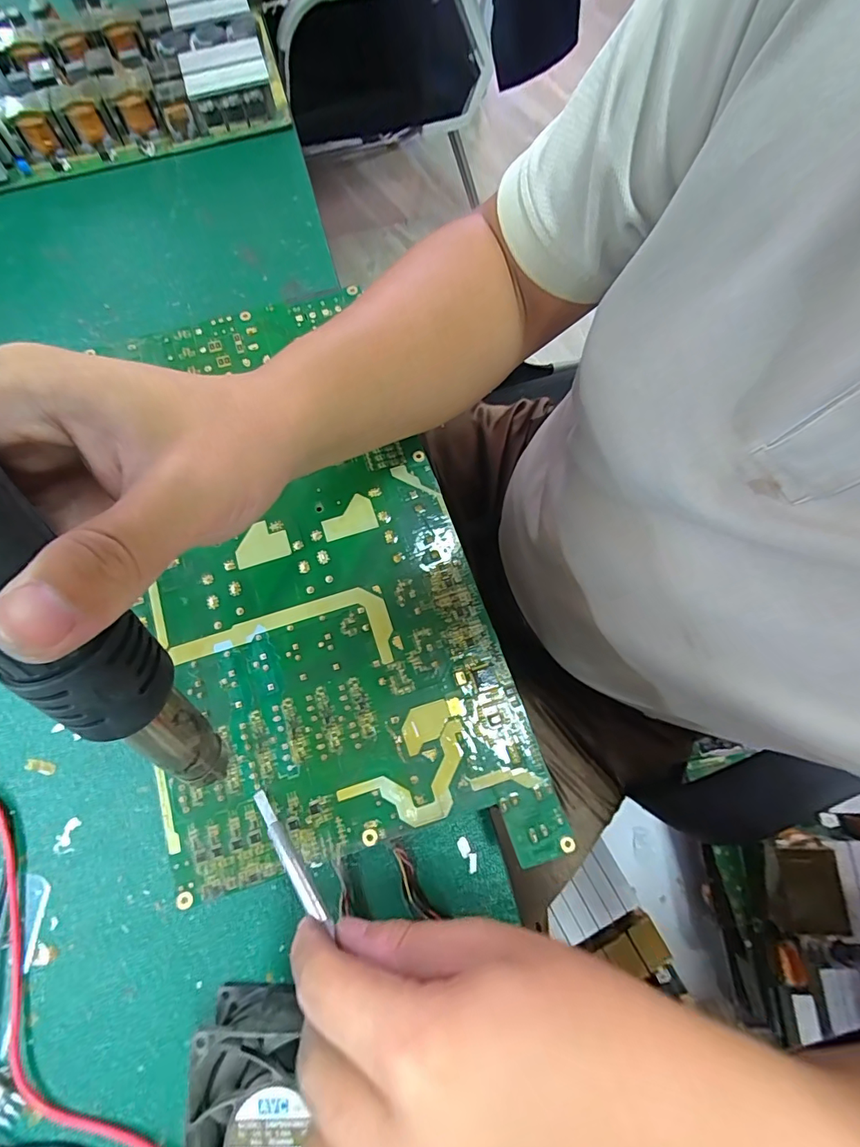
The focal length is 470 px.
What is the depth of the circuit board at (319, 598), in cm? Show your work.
Edge pixels: (272, 306), (370, 847)
Actual span ≈ 32.7 cm
Span in the image = √((370 - 272)² + (847 - 306)²) = 550 px
Distance = focal length · actual span / span in the image = 470 · 32.7 / 550 = 27.9 cm
